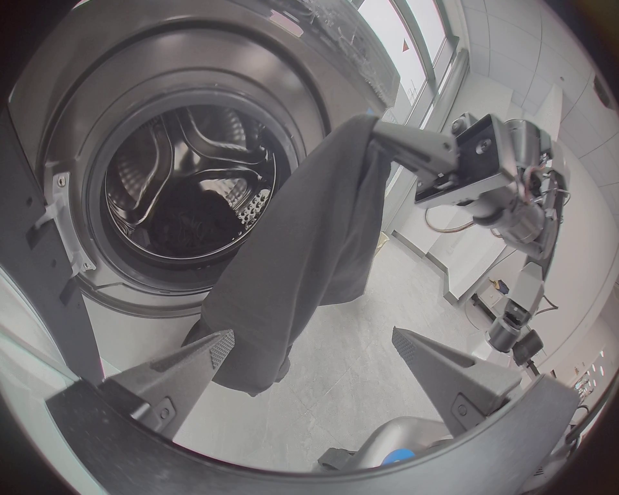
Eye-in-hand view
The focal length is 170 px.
Do you think the drum seen at 186,219 or point 307,351 is closer to the camera?
That would be the drum seen at 186,219.
Distance from camera to point 202,117: does it exceed 200 millimeters? Return a boolean.
true
Calculate the distance from point 374,149 to the drum seen at 186,219. (Unit: mm)
Approximately 434 millimeters.
How far into the scene is point 339,147, counting from the camera, in mm?
Close to 105 millimeters.
Give me the depth of point 374,149. (Unit: mm)
Estimated at 106 millimeters.
If you stretched a string from point 339,147 straight to point 202,117, how long would it be, in mm?
Straight line: 423 millimeters.
What is the depth value of point 233,100, in mm?
Its depth is about 134 millimeters.
depth from camera for point 223,236
(Unit: mm)
That's 391 millimeters.
